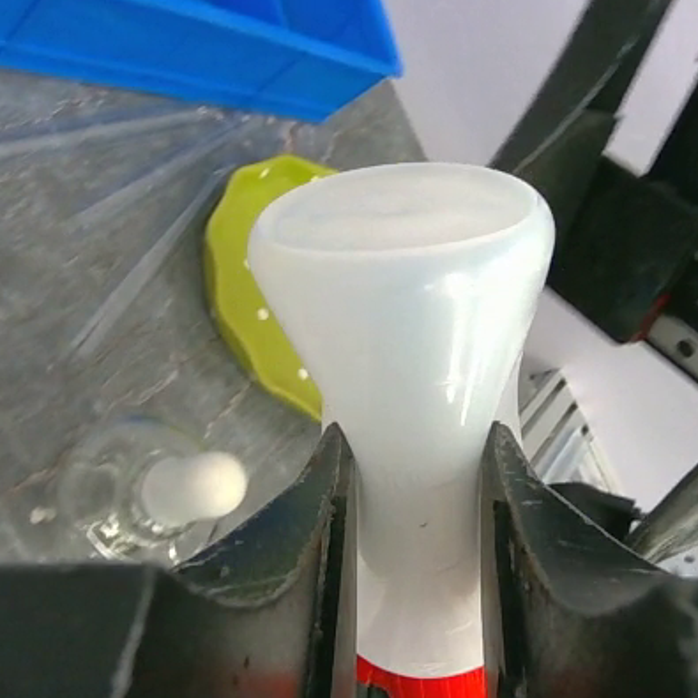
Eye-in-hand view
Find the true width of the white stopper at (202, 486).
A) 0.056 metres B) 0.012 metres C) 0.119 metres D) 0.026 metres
D
